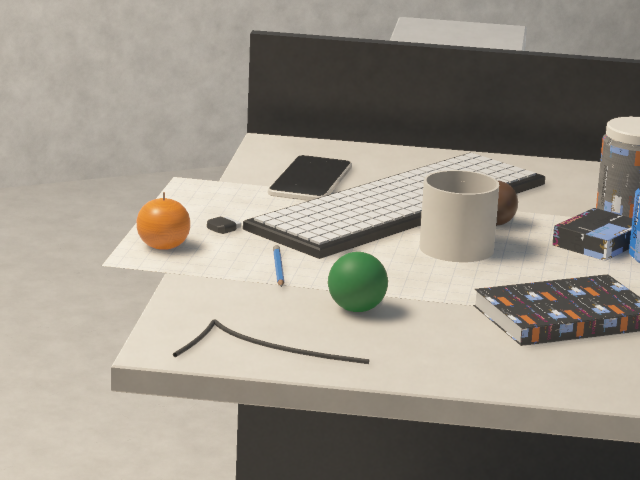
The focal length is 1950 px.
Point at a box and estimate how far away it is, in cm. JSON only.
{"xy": [594, 234], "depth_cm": 234.1}
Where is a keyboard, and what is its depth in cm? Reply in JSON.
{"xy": [372, 208], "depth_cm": 242.4}
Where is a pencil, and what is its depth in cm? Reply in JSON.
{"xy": [278, 265], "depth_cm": 225.0}
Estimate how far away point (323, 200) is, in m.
2.446
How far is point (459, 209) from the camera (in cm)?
228.5
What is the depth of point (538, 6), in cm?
535.1
